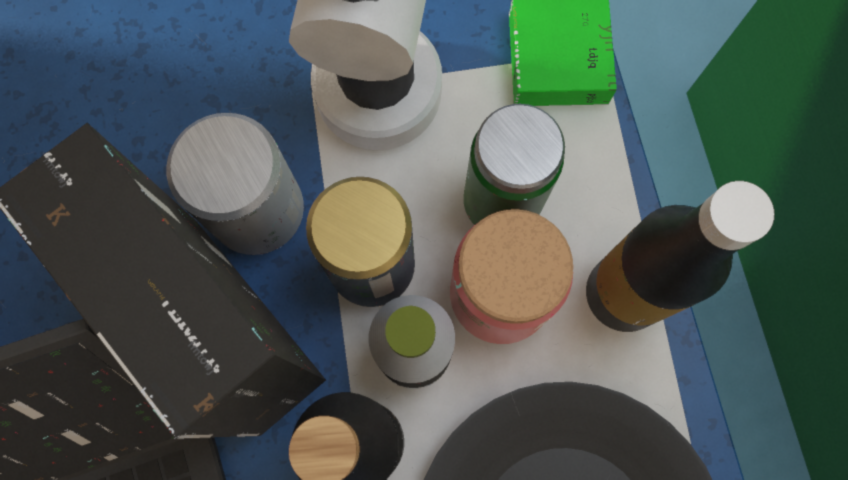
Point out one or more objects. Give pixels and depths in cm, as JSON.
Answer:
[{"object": "bottle", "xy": [676, 257], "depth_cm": 43.4}]

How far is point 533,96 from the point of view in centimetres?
62.1

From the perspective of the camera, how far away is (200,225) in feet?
2.030

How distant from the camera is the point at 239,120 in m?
0.521

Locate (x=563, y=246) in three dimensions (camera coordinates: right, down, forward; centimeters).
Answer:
(8.7, 0.4, 49.8)

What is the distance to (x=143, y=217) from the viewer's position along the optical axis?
1.337 feet

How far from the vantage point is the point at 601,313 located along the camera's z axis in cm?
58.1

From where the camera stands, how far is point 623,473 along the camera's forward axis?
22.45 inches

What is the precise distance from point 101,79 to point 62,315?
0.193m

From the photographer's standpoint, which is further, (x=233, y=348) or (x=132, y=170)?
(x=132, y=170)

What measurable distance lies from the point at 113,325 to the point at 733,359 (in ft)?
3.719

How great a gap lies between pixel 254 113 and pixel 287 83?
36 millimetres

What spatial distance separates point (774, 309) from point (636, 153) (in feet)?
2.478

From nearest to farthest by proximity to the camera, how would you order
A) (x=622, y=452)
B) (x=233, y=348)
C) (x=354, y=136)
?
(x=233, y=348) → (x=622, y=452) → (x=354, y=136)

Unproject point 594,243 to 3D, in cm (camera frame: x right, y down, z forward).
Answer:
(13.1, 0.3, 61.4)

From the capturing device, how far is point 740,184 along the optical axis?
1.256ft

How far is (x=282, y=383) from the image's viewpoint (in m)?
0.470
